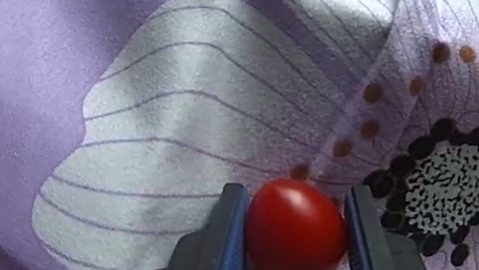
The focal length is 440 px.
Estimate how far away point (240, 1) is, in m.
0.123
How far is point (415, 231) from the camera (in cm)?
13.3
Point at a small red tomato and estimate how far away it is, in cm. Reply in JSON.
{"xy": [294, 229], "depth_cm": 10.6}
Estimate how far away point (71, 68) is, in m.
0.115
